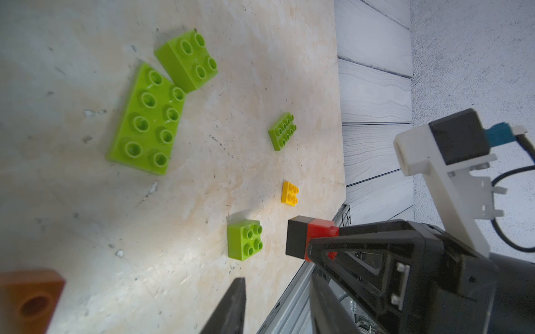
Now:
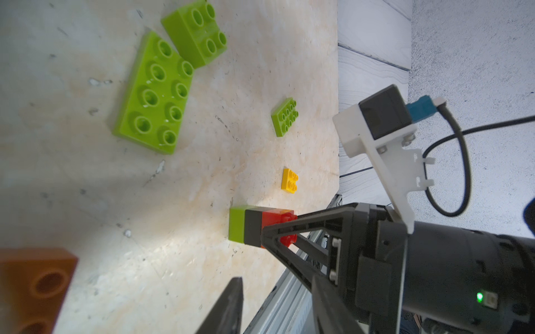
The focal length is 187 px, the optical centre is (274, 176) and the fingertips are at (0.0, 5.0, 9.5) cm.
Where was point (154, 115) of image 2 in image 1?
[145, 140]
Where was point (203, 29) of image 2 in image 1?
[193, 57]
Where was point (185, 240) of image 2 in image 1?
[179, 258]
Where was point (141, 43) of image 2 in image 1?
[135, 74]
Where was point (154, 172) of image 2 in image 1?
[147, 193]
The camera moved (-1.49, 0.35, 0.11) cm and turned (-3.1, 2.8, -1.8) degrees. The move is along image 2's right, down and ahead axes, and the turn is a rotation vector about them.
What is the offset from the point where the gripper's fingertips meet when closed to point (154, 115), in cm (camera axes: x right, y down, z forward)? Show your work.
In image 1: (145, 140)
Lens distortion: small
Corrected for the turn = (145, 140) rotated by (3.1, -2.8, 1.8) degrees = (131, 123)
Parallax in x = 131 - 154 = -23 px
Pixels from centre = 131 - 274 = -143 px
Depth = (focal length * move right - pixels from centre * move ahead) / parallax = (187 * (-1.49) - (-143) * 0.11) / (-23) = (-278.63 - (-15.73)) / (-23) = -262.9 / (-23) = 11.4 cm
Right of the camera ≈ -7.3 cm
Down from the camera ≈ -3.5 cm
From the fingertips = (right, down, depth) - fingertips = (-7.3, -3.5, 11.4) - (0.0, 5.0, 9.5) = (-7.3, -8.5, 1.9) cm
Would the fingertips close on that exact spot? no
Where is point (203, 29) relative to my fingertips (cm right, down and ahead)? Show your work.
In image 1: (193, 57)
Lens distortion: small
Corrected for the turn = (193, 57) rotated by (3.1, -2.8, 1.8) degrees = (183, 36)
Parallax in x = 183 - 203 = -20 px
Pixels from centre = 183 - 274 = -91 px
Depth = (focal length * move right - pixels from centre * move ahead) / parallax = (187 * (-1.49) - (-91) * 0.11) / (-20) = (-278.63 - (-10.01)) / (-20) = -268.62 / (-20) = 13.4 cm
Right of the camera ≈ -5.0 cm
Down from the camera ≈ -9.9 cm
From the fingertips = (right, down, depth) - fingertips = (-5.0, -9.9, 13.4) - (0.0, 5.0, 9.5) = (-5.0, -14.9, 3.9) cm
Would the fingertips close on that exact spot? no
